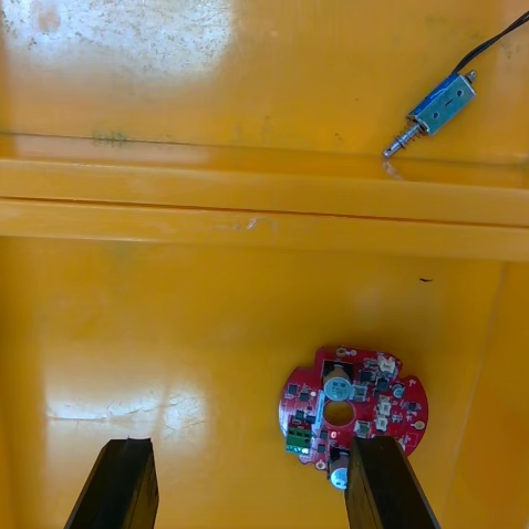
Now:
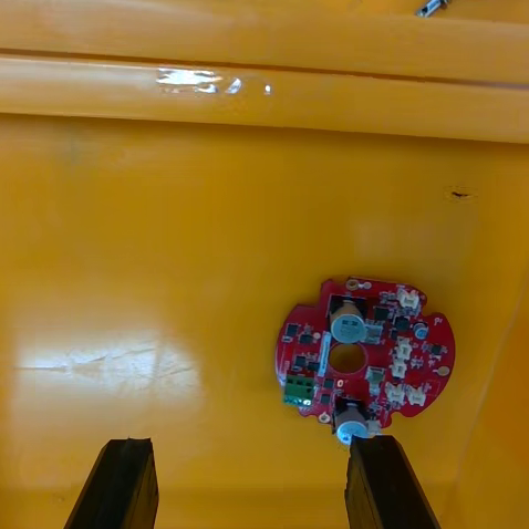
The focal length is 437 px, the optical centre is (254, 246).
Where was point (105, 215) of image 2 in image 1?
[145, 295]
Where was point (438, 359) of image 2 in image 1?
[414, 414]
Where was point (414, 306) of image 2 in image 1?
[391, 370]
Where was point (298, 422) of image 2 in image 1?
[298, 469]
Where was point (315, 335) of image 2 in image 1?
[312, 394]
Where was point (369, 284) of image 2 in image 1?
[354, 352]
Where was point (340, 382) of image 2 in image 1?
[333, 433]
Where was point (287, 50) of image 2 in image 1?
[287, 201]
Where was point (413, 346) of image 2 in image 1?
[392, 404]
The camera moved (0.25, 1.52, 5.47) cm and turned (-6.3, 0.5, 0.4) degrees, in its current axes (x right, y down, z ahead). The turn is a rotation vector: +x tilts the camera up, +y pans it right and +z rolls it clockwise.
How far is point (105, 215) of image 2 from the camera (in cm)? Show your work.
Match in image 1: (145, 295)
Lens distortion: small
Corrected for the turn = (145, 295) rotated by (6.3, -0.5, -0.4) degrees = (142, 248)
Disparity in x = 142 − 105 = 37 px
Pixels from centre = 142 − 254 = -112 px
Depth = (focal length × move right − pixels from centre × move ahead) ÷ disparity = (437 × 0.25 − (-112) × 5.47) ÷ 37 = (109.25 − (-612.64)) ÷ 37 = 721.89 ÷ 37 = 19.5 cm
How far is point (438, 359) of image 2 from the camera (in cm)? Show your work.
Match in image 1: (414, 414)
Lens distortion: small
Corrected for the turn = (414, 414) rotated by (6.3, -0.5, -0.4) degrees = (405, 359)
Disparity in x = 405 − 438 = -33 px
Pixels from centre = 405 − 254 = 151 px
Depth = (focal length × move right − pixels from centre × move ahead) ÷ disparity = (437 × 0.25 − 151 × 5.47) ÷ (-33) = (109.25 − 825.97) ÷ (-33) = -716.72 ÷ (-33) = 21.7 cm
